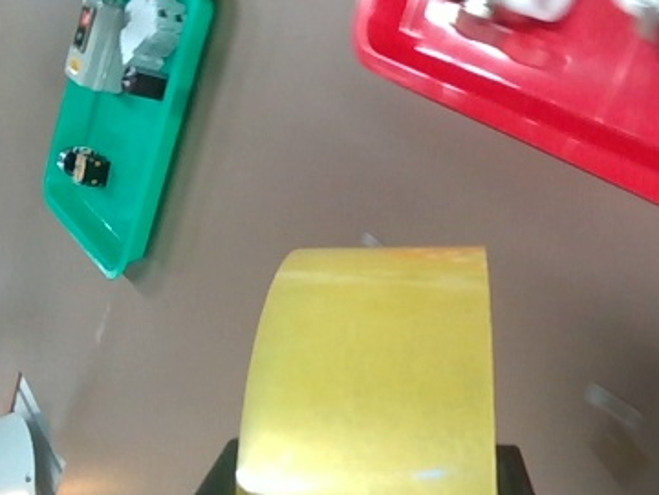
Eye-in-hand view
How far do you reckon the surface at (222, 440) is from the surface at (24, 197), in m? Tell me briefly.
roughly 0.596 meters

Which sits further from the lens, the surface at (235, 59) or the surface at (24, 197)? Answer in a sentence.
It's the surface at (24, 197).

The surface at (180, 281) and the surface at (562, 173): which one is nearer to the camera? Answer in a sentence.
Pretty sure it's the surface at (562, 173).

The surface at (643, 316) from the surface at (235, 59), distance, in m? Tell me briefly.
Roughly 0.464 meters in a straight line.

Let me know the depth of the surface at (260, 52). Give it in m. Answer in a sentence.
That's 0.653 meters.

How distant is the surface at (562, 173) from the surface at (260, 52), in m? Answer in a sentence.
That's roughly 0.345 meters.

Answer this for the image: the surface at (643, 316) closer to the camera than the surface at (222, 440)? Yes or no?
yes

